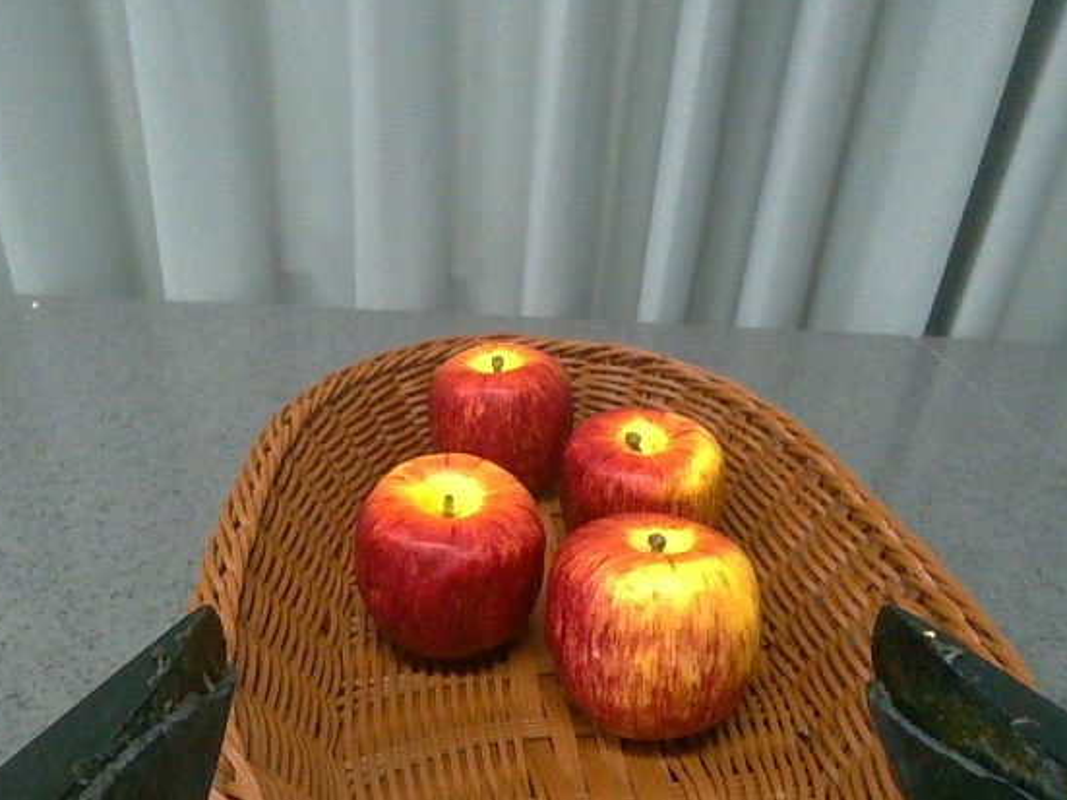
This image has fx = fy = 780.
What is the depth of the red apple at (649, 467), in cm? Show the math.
Actual span ~ 6.4 cm
Opposite edges: (561, 470), (722, 466)
Span in the image = sqrt((722 - 561)**2 + (470 - 466)**2) = 161 px
Depth = focal length * actual span / span in the image = 780 * 6.4 / 161 = 31.0 cm
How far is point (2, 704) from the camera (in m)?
0.279
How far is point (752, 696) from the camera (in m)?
0.274
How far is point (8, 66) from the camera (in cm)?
58.0
